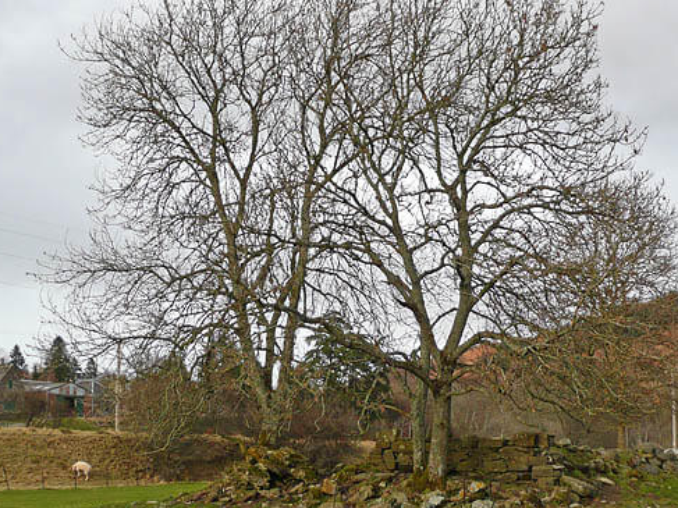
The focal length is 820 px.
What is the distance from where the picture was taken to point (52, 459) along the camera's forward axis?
3894 centimetres

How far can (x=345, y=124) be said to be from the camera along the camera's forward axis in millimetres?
17532

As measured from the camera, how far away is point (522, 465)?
17150 millimetres

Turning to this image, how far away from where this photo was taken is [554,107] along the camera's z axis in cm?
1639

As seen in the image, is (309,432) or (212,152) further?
(309,432)

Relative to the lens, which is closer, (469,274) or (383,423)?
(469,274)

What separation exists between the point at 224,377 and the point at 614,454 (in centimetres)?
1081

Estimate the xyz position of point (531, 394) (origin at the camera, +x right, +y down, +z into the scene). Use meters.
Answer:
(3.21, 2.35, 13.68)

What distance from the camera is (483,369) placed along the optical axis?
14418 mm

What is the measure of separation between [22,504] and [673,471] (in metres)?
18.1

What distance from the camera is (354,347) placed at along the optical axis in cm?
1553

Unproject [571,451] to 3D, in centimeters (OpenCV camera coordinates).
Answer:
(547, 465, 1926)

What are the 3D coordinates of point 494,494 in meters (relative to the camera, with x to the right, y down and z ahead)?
(3.03, 4.67, 15.95)

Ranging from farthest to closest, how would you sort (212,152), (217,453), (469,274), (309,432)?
(217,453) > (309,432) > (212,152) > (469,274)

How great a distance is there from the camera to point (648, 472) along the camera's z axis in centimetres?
2004

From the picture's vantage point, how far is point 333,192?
55.3 feet

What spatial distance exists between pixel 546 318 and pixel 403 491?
174 inches

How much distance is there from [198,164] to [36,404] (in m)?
46.0

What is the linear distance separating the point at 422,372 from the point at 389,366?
0.89 metres

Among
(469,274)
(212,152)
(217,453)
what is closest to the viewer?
(469,274)

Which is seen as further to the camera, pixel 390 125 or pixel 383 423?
pixel 383 423

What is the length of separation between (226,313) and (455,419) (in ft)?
78.2

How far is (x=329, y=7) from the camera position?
1839cm
